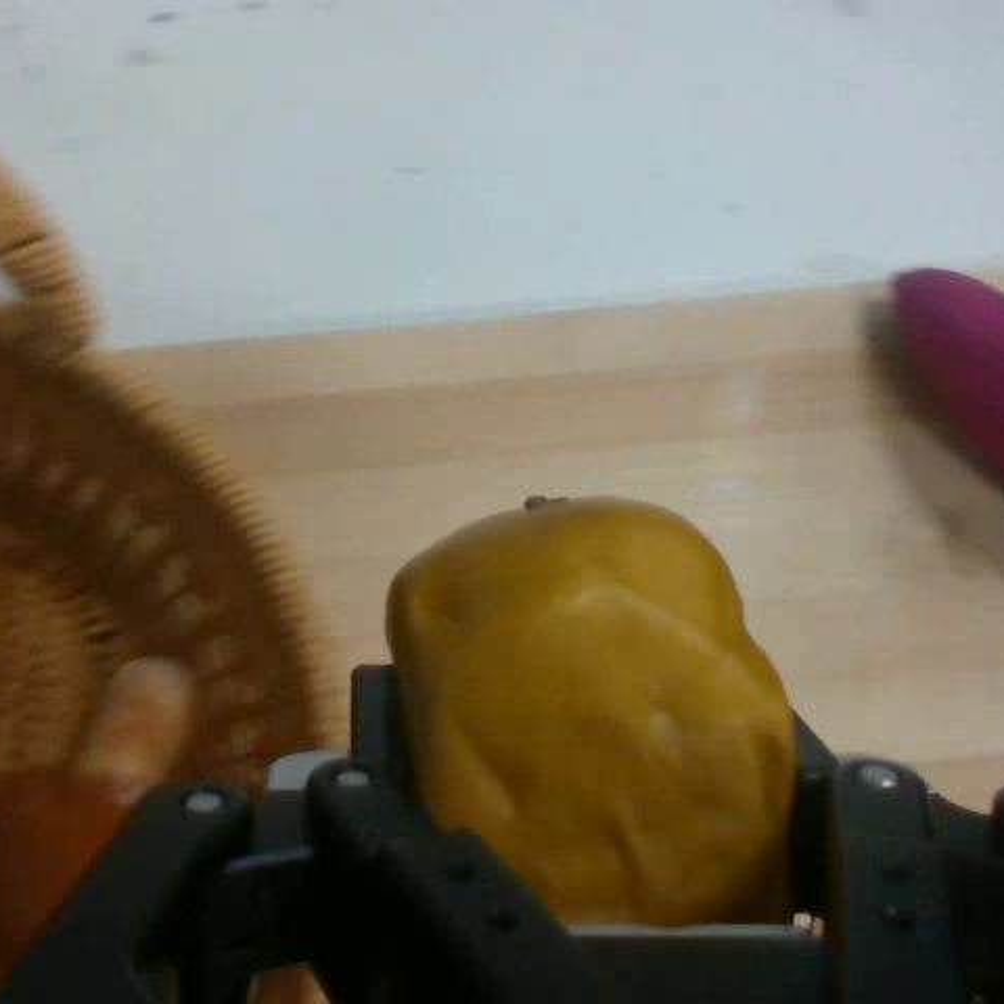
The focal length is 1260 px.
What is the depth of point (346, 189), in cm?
39.0
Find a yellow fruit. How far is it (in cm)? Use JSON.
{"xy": [595, 705], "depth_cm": 13.9}
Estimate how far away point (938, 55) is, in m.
0.403
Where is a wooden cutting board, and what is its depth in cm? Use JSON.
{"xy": [762, 417], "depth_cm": 37.2}
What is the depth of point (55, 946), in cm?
10.4
